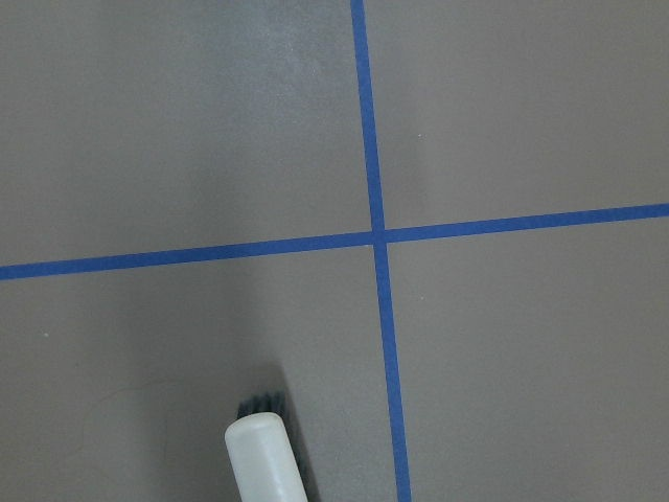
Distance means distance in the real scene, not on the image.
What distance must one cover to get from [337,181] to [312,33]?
111mm

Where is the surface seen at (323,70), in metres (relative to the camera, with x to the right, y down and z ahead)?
(-0.009, -0.133, 0.359)

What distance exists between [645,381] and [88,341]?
0.41 m

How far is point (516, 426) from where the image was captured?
356 mm

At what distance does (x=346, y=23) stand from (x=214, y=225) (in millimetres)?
179

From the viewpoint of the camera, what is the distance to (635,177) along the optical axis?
36.5 centimetres

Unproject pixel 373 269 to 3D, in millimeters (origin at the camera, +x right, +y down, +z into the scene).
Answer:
(28, 15, 356)

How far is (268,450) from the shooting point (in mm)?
294

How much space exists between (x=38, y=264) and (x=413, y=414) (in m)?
0.29

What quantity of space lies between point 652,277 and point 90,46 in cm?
45.2

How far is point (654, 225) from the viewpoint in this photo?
1.196ft

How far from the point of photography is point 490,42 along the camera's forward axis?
364 millimetres

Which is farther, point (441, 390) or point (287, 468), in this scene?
point (441, 390)

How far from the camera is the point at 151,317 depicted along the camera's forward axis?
349 mm

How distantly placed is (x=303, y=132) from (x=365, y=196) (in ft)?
0.21

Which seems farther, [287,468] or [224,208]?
[224,208]

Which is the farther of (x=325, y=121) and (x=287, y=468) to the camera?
(x=325, y=121)

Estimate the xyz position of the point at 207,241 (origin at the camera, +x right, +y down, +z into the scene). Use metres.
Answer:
(-0.093, -0.006, 0.352)

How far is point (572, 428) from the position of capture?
35.8 centimetres

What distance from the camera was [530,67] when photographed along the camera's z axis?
36.4 cm

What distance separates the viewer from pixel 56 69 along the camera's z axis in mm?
352
